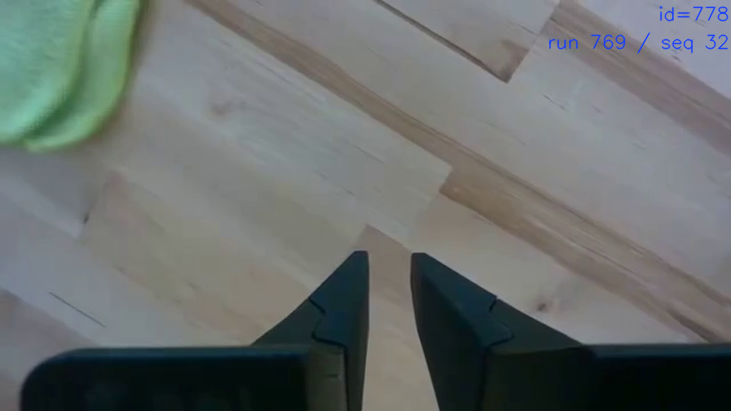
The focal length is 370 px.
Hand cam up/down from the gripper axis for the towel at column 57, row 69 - Up.
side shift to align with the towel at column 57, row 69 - Left: 6.2 inches.
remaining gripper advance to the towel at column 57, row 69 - 3.6 inches.
